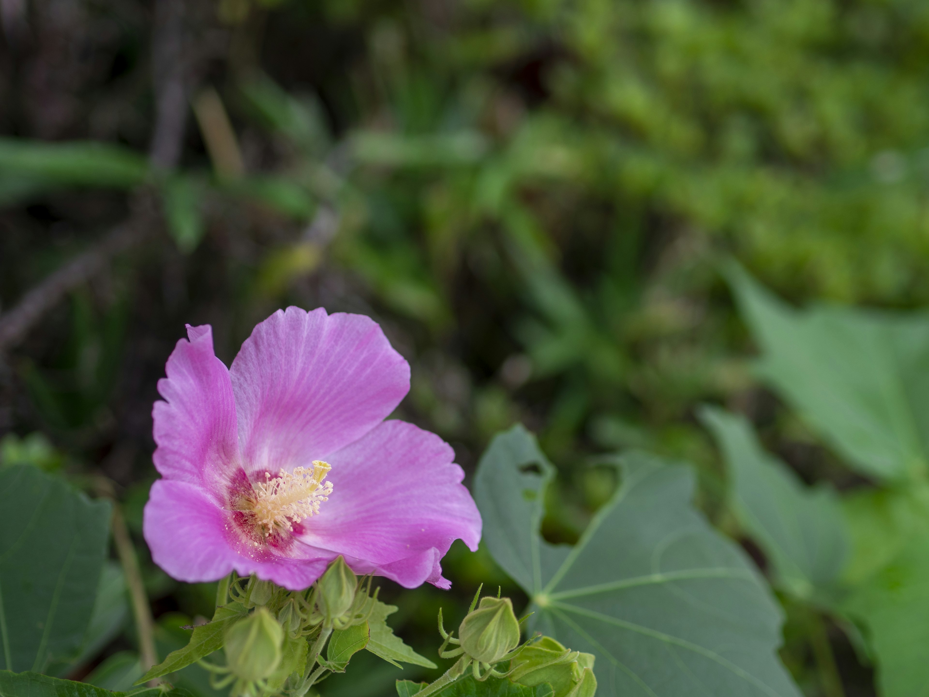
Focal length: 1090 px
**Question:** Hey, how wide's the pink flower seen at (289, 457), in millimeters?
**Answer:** Roughly 99 mm

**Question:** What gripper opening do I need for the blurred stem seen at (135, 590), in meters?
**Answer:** Roughly 0.006 m

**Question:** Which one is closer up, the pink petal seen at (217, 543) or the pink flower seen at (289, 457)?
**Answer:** The pink petal

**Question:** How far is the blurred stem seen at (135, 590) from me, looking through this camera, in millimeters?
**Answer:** Roughly 404 mm

